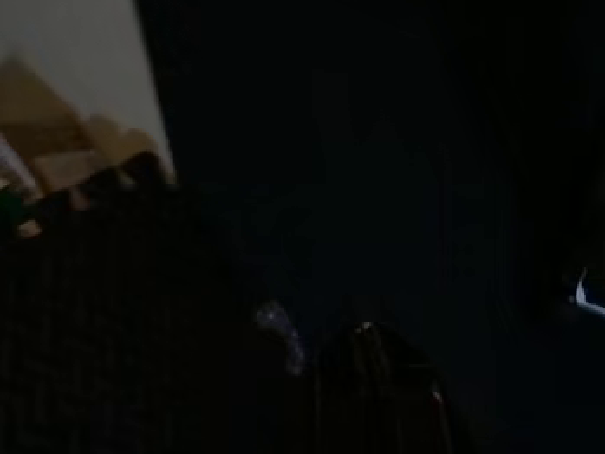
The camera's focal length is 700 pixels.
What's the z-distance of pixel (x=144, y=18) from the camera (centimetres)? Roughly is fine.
approximately 66 centimetres
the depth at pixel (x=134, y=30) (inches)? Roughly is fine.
approximately 26 inches
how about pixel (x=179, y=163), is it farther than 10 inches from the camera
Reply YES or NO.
YES
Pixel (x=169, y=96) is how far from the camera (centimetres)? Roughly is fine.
approximately 66 centimetres
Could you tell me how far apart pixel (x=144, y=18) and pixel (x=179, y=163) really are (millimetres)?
approximately 140 millimetres
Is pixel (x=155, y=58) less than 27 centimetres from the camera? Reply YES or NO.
NO
